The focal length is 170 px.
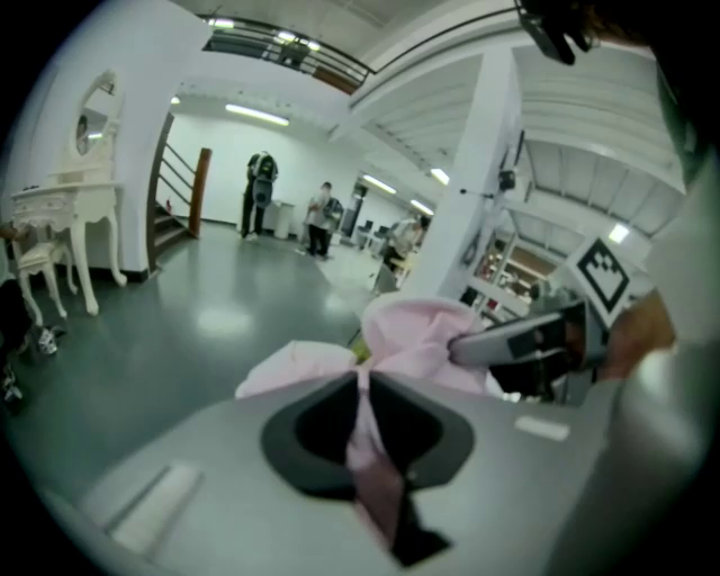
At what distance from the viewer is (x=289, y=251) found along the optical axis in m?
2.674

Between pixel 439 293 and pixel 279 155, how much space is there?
12.687 feet

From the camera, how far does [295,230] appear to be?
364.0 cm

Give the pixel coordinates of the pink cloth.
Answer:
(362, 433)

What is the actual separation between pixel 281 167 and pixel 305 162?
508 mm

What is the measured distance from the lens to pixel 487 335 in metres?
0.120

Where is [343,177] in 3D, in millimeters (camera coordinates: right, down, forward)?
(-416, -2631, 3559)

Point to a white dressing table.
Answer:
(56,215)

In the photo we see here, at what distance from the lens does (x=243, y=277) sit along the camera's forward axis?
144.7 centimetres

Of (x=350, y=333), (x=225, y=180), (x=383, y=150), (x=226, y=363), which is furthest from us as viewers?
(x=383, y=150)

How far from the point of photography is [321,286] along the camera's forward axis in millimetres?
1886

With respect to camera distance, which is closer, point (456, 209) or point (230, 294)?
point (456, 209)

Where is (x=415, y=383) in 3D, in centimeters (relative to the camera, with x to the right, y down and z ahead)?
(3.0, 5.3, 8.5)

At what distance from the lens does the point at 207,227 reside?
7.692 feet

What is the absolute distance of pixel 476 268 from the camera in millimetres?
754

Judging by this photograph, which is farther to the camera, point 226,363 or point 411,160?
point 411,160

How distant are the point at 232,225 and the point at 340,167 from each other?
8.848 ft

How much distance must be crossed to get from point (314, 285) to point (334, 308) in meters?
0.469

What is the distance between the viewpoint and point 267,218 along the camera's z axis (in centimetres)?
313.5
